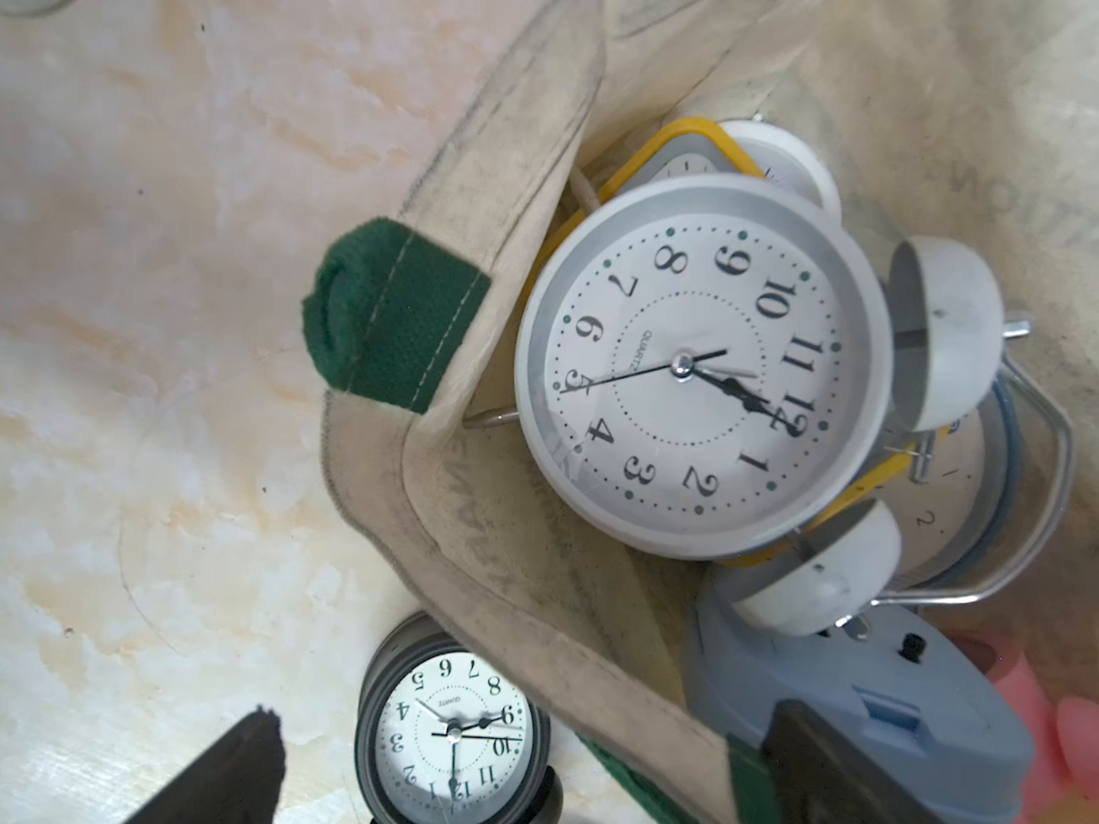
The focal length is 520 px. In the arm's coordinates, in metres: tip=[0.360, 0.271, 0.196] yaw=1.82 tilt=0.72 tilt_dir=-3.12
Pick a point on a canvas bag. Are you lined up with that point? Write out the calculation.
Canvas bag: at (1054, 132)
Where the gripper would land if it went straight down: (469, 643)
Gap right in the picture: about 0.169 m
Gap up in the picture: about 0.155 m
Picture right, in the arm's axes = (cos(yaw), sin(yaw)) = (cos(1.82), sin(1.82)) = (-0.247, 0.969)
Picture up, in the arm's axes = (-sin(yaw), cos(yaw)) = (-0.969, -0.247)
Move = gap right * picture right + gap up * picture up = 0.169 * (-0.247, 0.969) + 0.155 * (-0.969, -0.247) = (-0.192, 0.125) m
New position = tip + move = (0.360, 0.271) + (-0.192, 0.125) = (0.168, 0.396) m
Length of the move = sqrt((-0.192)^2 + 0.125^2) = 0.229 m
Lined up (within 0.02 m)? 0.229 >= 0.02, so no
